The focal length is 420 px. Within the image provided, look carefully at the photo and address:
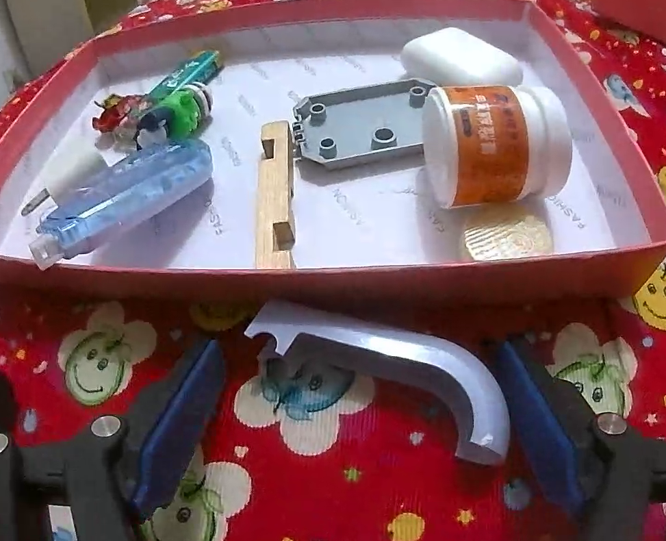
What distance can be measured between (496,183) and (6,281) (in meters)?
0.190

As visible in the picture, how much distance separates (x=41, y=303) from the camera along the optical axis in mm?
143

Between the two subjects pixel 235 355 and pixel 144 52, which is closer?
pixel 235 355

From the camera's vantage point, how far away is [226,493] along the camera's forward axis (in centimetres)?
10.3

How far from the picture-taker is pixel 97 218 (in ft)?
0.385

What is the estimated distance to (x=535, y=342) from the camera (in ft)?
0.388

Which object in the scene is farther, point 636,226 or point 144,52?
point 144,52

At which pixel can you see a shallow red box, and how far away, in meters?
[291,282], 0.107 meters

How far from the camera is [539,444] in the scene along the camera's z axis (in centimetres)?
8.0

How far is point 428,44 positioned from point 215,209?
126 mm

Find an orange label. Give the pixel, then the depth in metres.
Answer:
[496,152], 0.115 metres

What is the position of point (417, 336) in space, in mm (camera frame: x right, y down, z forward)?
(22, 17, 107)

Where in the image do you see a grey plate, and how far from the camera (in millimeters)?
[359, 131], 166 millimeters

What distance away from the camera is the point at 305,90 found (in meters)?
0.198

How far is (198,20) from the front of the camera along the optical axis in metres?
0.211

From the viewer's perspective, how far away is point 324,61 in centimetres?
21.3

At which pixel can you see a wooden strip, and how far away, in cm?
[274, 193], 14.4 cm

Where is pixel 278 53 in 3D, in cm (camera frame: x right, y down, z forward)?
(-3.4, -12.6, 22.3)

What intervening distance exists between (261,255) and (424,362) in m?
0.060

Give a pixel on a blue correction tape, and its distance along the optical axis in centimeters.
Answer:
(133,200), 12.7 centimeters

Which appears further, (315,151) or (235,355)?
(315,151)

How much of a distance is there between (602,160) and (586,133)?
20 mm
